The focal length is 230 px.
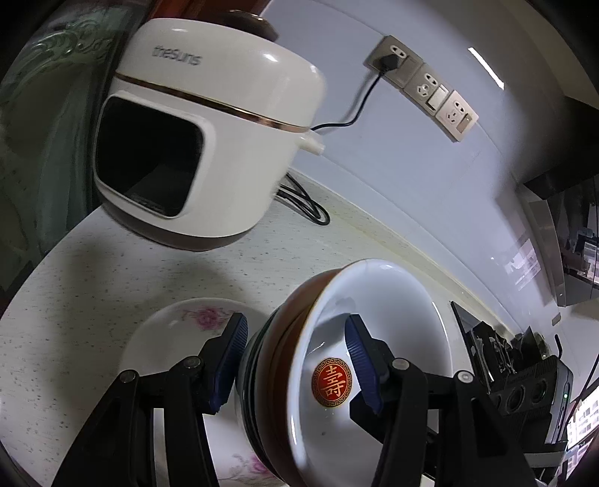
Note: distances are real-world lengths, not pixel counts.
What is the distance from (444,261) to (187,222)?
64.2 centimetres

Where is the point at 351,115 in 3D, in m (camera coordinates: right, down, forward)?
(0.103, -0.264, 0.366)

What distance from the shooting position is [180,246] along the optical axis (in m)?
0.213

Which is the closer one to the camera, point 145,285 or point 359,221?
point 145,285

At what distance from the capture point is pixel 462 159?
0.377 metres

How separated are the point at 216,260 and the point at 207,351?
17.2 centimetres

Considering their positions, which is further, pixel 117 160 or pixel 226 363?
pixel 117 160

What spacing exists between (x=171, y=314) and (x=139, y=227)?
100mm

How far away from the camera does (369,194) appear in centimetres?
46.7

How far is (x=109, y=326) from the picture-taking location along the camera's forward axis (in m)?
0.133

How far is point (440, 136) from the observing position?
0.359m

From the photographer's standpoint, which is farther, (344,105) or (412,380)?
(344,105)

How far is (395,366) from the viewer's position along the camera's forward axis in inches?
2.96

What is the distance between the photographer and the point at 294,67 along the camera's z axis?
12.2 centimetres

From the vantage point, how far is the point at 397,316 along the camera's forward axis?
0.482 ft

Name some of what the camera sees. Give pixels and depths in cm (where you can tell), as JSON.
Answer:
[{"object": "white rice cooker", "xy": [210, 142], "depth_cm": 13.3}, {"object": "counter", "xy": [75, 300]}]

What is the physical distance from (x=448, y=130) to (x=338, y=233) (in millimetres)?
329

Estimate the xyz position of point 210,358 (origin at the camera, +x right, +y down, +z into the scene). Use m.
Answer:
(-0.033, 0.040, 0.079)
